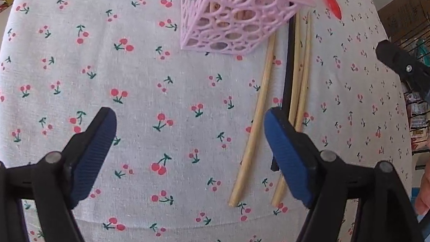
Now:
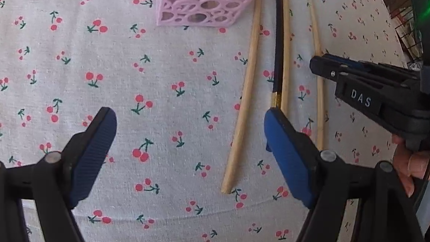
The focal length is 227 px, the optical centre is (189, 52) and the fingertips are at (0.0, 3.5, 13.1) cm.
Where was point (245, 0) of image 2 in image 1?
[265, 34]
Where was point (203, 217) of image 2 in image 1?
[210, 227]
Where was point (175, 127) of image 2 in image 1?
[192, 145]
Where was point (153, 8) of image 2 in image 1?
[177, 32]
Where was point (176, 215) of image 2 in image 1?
[187, 225]
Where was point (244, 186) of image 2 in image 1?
[249, 201]
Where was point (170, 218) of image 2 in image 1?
[180, 228]
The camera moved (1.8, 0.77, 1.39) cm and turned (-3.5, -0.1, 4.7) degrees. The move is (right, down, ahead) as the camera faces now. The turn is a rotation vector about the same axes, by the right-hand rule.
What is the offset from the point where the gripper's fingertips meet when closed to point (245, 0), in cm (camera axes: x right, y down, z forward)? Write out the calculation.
Same point in image 1: (265, 34)
Lens distortion: small
Without the rotation = (265, 34) rotated by (3.5, 0.1, -4.7) degrees = (264, 14)
Disparity in x = 264 - 245 = 19 px
Pixels from centre = 264 - 189 = 75 px
Depth = (focal length · move right - pixels from centre · move ahead) / disparity = (227 · 1.8 - 75 · 1.39) / 19 = (408.6 - 104.25) / 19 = 304.35 / 19 = 16.0 cm
Right of the camera ≈ 4.1 cm
Down from the camera ≈ -3.8 cm
Offset = (right, down, depth) - fingertips = (4.1, -3.8, 16.0) - (0.0, 3.5, 13.1) = (4.1, -7.3, 2.9) cm
Would closing now pinch that exact spot? no
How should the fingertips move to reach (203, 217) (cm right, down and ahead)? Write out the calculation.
Same point in image 1: (210, 227)
Lens distortion: too large to triangulate
Depth by eye ≈ 13.3 cm
Right of the camera ≈ 1.0 cm
Down from the camera ≈ 12.0 cm
Offset = (right, down, depth) - fingertips = (1.0, 12.0, 13.3) - (0.0, 3.5, 13.1) = (1.0, 8.5, 0.2) cm
Would closing now pinch that exact spot? no
